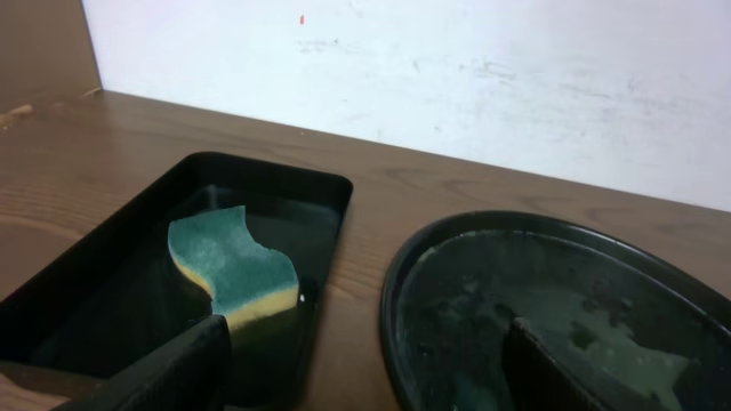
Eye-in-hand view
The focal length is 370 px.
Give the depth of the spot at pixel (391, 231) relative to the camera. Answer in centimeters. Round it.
41 centimeters
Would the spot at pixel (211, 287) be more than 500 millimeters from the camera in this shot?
no
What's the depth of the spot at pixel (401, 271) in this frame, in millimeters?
340 millimeters
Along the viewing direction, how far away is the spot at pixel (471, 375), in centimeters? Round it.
27 centimeters
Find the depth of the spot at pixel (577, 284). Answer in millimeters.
372 millimeters
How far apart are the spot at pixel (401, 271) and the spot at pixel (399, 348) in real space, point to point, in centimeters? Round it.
8 centimeters
